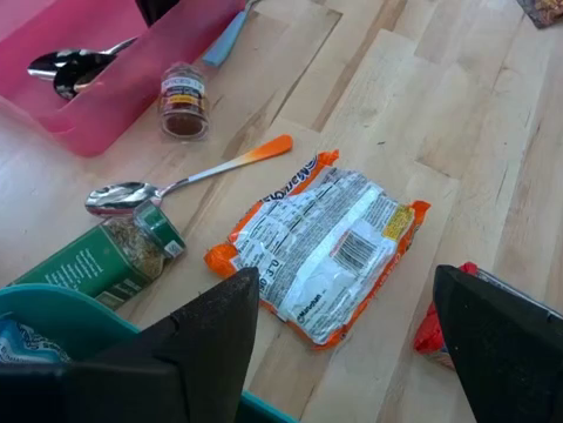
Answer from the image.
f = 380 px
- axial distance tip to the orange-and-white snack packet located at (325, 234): 6 inches.
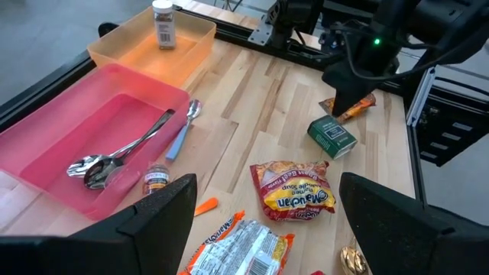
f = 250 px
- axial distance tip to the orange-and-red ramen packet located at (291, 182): 10 inches.
